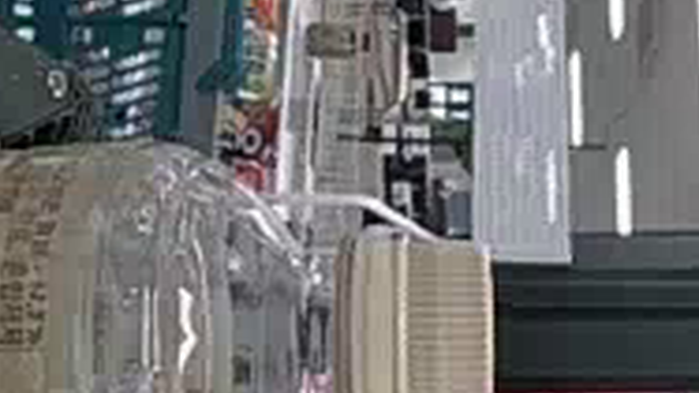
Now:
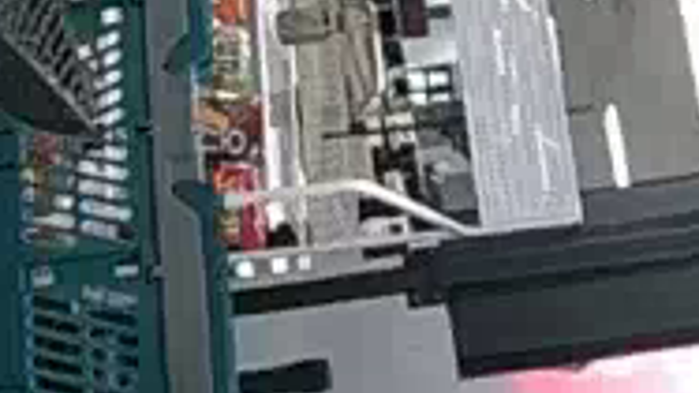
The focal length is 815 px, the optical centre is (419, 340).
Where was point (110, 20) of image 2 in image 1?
[152, 38]
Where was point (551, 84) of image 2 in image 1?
[558, 127]
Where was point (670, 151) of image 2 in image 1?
[675, 199]
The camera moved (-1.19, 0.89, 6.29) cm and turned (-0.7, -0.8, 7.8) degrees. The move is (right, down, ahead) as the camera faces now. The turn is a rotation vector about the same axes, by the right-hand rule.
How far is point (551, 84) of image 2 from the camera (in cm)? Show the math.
Same point in image 1: (558, 127)
Lens distortion: small
Without the rotation = (558, 127) rotated by (0.7, 0.8, -7.8) degrees = (539, 98)
Parallax in y = 98 - 84 = 14 px
Pixels from centre = 98 - 340 = -242 px
Depth = (focal length * move down - pixels from centre * move ahead) / parallax = (815 * 0.89 - (-242) * 6.29) / 14 = (725.35 - (-1522.18)) / 14 = 2247.53 / 14 = 160.5 cm
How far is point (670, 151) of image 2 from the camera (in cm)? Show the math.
Same point in image 1: (675, 199)
Lens distortion: small
Without the rotation = (675, 199) rotated by (0.7, 0.8, -7.8) degrees = (666, 154)
Parallax in x = 666 - 670 = -4 px, too small to triangulate
Depth by eye: about 519.6 cm
